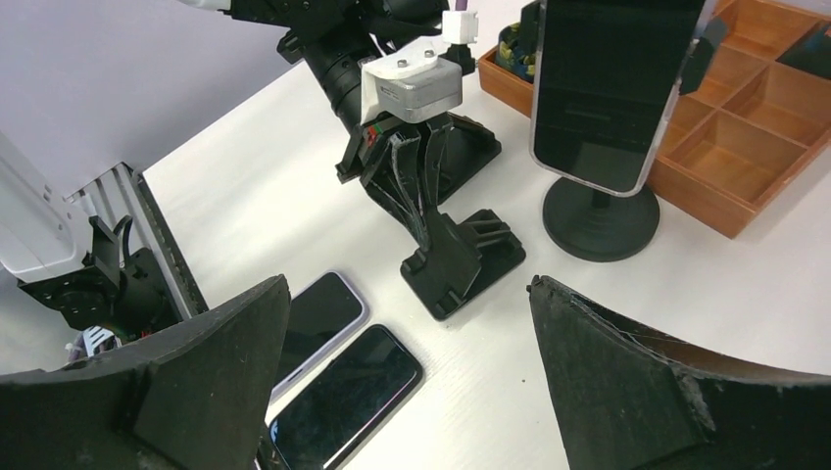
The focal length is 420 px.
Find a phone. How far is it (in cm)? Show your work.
Pixel: (321, 426)
Edge pixels: (317, 377), (370, 432)
Size in the image = sqrt((370 - 317)^2 + (432 - 377)^2) = 76 px
Actual size ≈ 7.5 cm
Depth = focal length * actual size / size in the image = 420 * 7.5 / 76 = 41.4 cm
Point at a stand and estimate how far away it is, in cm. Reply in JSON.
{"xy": [601, 225], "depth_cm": 41.9}
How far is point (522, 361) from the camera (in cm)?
38.7
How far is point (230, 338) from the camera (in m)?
0.101
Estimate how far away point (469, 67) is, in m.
0.257
